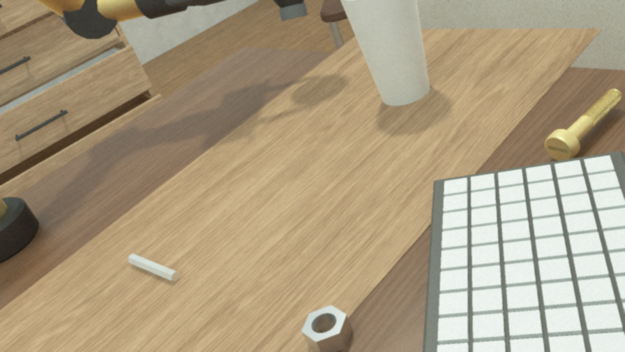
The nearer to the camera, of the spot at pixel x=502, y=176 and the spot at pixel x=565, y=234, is the spot at pixel x=565, y=234.
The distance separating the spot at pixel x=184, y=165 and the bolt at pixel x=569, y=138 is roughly 15.1 inches.
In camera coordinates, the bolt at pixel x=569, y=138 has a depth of 18.0 inches.
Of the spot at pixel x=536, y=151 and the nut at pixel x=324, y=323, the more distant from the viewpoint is the spot at pixel x=536, y=151.
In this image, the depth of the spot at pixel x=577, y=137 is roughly 18.4 inches.
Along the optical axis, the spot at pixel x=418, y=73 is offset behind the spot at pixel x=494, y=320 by 10.2 inches.
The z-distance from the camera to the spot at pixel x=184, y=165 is 26.4 inches.
